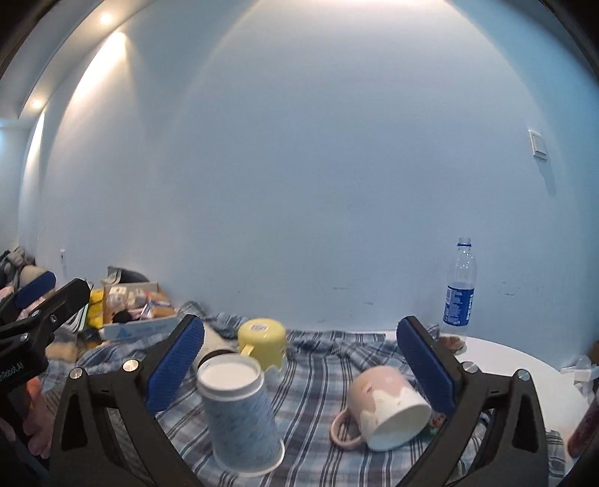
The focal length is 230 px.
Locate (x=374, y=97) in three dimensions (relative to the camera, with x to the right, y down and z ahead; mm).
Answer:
(191, -385, 466)

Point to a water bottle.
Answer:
(459, 288)

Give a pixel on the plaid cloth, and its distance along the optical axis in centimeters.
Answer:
[314,378], 36.2 centimeters

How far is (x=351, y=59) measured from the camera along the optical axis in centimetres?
45.4

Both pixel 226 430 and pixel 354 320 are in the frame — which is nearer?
pixel 226 430

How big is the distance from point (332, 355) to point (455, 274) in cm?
29.7

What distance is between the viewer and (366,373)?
0.847 ft

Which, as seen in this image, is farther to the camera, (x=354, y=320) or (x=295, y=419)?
(x=354, y=320)

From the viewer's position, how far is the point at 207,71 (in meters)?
0.521

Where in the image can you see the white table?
(548, 382)

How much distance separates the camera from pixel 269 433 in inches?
6.93

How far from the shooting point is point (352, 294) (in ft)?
1.770

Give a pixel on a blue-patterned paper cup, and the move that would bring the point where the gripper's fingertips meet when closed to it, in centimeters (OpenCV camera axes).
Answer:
[239,412], offset (-5.2, 10.3, 2.9)

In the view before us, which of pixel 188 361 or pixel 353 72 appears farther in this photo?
pixel 353 72

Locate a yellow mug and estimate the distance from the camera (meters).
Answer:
(264, 343), 0.351 meters

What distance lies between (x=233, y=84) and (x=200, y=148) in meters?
0.214

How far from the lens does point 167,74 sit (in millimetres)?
547

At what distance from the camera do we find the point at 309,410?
0.282m

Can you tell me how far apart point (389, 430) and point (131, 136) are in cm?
102.8

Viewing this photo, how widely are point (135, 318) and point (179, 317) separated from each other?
109 millimetres

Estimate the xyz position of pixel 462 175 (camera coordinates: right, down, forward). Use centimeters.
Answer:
(41.7, -19.1, 45.5)

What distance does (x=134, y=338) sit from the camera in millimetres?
375
